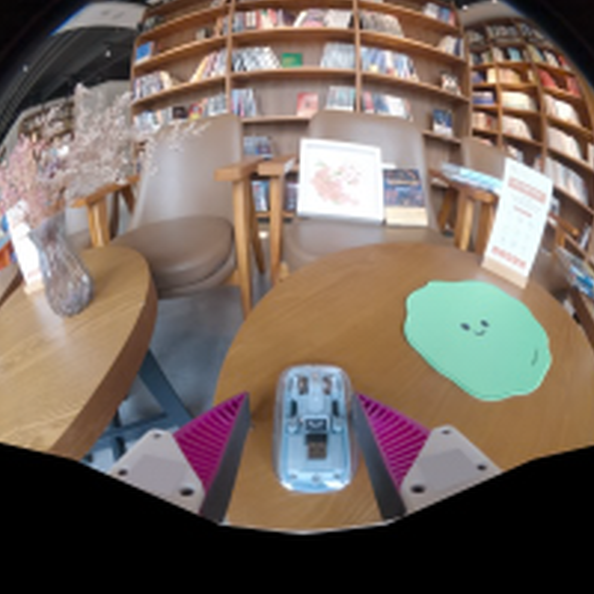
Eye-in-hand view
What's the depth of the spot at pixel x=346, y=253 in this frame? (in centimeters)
42.1

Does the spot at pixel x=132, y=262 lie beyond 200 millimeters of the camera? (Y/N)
Y.

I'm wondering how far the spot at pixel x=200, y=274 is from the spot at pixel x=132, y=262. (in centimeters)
23.7

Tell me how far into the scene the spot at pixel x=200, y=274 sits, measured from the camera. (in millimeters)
642

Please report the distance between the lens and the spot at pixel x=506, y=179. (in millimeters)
300

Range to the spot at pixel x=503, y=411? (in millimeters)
173

